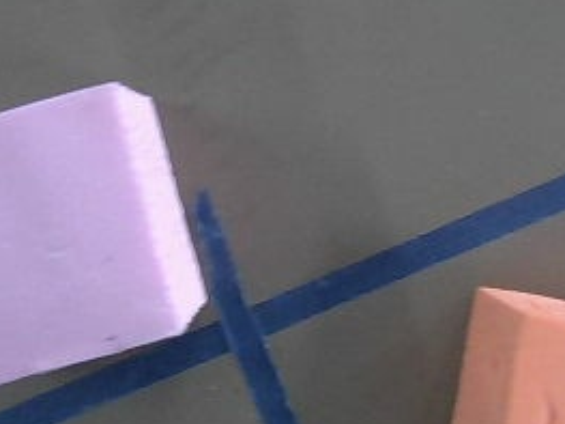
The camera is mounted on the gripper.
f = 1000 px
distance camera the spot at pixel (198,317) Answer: ~29.0cm
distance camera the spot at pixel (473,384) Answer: ~27.1cm
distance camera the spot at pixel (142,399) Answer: ~29.1cm
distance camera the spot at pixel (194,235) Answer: ~28.9cm
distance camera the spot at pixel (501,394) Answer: ~23.9cm
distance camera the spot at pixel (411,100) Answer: ~28.6cm
